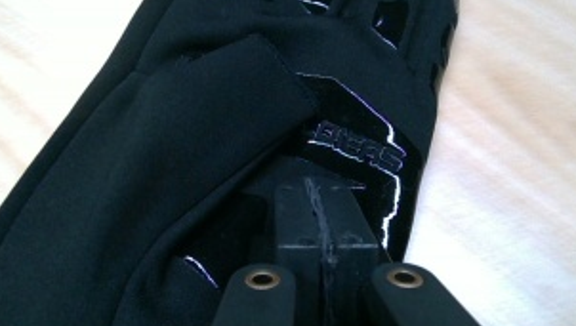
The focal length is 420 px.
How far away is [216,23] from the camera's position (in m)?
0.138

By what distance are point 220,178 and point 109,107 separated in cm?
3.8

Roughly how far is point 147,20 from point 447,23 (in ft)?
0.335

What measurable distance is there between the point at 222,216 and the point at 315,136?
0.114ft

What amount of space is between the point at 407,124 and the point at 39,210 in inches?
3.80

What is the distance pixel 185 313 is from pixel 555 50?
0.160 meters

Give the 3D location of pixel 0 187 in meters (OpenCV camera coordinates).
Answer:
(-0.078, 0.007, 0.109)

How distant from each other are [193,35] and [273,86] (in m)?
0.034

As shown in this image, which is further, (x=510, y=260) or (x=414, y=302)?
(x=510, y=260)

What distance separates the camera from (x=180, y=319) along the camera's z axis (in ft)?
0.287

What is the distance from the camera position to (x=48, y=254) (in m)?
0.088

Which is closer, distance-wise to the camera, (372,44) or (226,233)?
(226,233)

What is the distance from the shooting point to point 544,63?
15.5 cm

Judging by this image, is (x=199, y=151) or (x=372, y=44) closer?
(x=199, y=151)

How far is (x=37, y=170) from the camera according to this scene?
0.100 meters

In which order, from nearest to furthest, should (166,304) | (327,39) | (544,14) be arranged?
(166,304)
(327,39)
(544,14)

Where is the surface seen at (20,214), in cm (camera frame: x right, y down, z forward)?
(-6.2, 1.2, 9.3)

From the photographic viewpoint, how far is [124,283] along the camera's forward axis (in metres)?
0.089

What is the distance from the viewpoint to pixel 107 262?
0.089m

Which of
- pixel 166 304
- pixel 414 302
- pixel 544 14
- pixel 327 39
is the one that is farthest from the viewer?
pixel 544 14

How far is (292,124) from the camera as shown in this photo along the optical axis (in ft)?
0.377

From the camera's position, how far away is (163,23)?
0.445 ft

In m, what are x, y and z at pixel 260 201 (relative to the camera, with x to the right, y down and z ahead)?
(-0.007, 0.010, 0.104)
